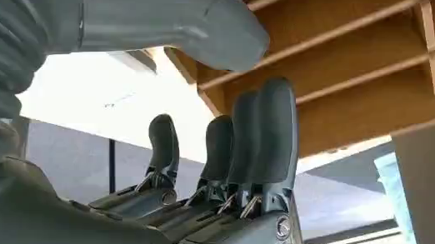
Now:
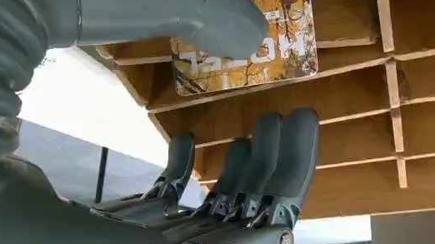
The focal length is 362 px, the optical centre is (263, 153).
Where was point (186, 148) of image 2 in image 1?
moved
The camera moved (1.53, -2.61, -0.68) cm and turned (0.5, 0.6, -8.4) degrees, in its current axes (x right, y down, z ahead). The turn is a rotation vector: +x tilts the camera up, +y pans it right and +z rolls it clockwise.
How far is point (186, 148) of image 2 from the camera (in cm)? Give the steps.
Match in image 1: it moved, so can't triangulate
Estimated depth ~ 16.4 cm
